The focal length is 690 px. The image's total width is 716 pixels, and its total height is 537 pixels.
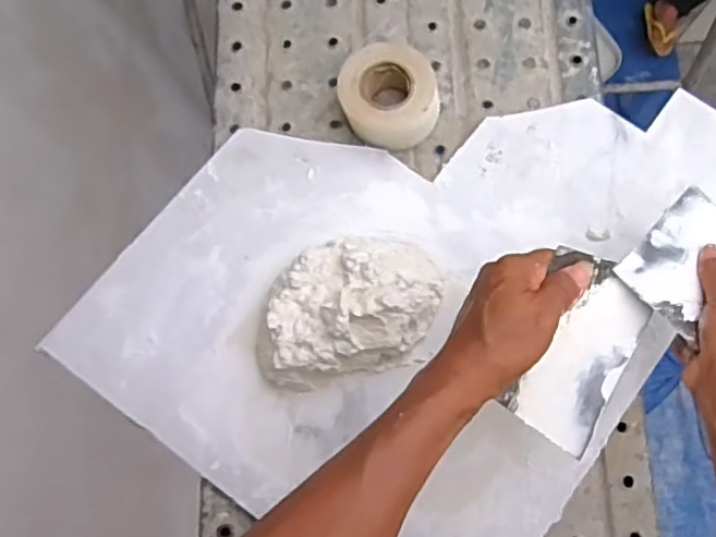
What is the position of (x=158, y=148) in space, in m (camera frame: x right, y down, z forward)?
(-0.543, -0.343, 2.190)

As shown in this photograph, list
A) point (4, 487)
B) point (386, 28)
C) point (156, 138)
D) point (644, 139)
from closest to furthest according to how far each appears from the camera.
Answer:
point (644, 139) → point (386, 28) → point (4, 487) → point (156, 138)

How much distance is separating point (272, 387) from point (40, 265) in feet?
3.197

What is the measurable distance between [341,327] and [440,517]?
20.2cm

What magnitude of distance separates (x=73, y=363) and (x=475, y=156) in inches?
18.14

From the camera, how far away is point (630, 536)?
61.0cm

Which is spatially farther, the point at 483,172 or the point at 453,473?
the point at 483,172

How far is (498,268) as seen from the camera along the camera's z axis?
46.7 centimetres

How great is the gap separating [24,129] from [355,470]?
1.402 metres

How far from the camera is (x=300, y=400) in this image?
694mm

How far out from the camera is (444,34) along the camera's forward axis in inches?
32.47

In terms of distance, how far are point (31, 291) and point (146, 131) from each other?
0.841 m

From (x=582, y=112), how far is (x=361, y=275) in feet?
1.030

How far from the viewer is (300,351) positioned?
0.661 meters

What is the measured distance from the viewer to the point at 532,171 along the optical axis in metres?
0.730

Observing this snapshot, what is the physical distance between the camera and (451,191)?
29.15 inches

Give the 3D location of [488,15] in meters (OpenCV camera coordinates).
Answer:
(0.162, -0.304, 0.825)

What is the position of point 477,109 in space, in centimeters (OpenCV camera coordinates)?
(14.1, -18.1, 78.0)

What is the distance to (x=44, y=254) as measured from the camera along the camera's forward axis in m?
1.536

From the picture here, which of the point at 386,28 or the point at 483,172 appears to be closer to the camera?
the point at 483,172

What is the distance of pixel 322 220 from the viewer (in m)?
0.762

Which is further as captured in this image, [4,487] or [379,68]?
[4,487]

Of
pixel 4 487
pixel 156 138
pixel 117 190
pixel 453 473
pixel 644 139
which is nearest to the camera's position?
pixel 453 473
